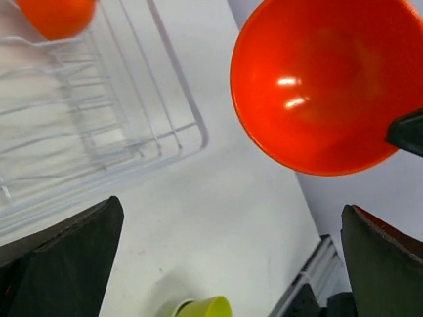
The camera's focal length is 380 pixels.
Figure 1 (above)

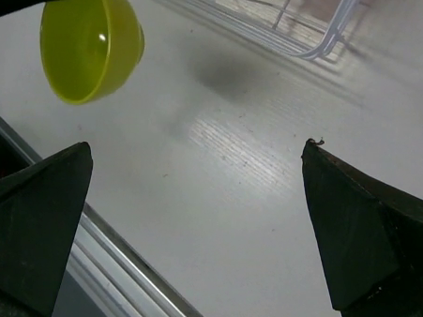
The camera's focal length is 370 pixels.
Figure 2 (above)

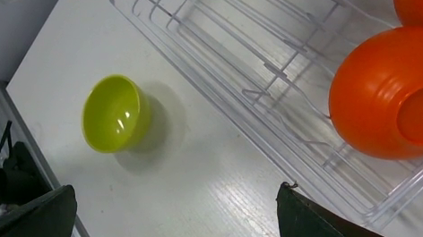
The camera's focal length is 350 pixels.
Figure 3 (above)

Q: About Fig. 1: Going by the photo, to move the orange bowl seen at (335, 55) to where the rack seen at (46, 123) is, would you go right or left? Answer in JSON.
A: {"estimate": "left"}
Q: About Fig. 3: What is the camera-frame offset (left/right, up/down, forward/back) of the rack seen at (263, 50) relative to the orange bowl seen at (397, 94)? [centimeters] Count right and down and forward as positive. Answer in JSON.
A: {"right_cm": -5.6, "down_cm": -8.6, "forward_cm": 19.1}
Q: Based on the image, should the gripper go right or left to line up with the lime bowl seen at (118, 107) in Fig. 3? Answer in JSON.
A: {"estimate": "left"}
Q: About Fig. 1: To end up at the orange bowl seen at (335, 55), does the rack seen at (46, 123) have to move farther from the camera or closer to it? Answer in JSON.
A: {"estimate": "closer"}
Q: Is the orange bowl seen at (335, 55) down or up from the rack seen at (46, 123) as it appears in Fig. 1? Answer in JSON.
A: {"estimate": "up"}
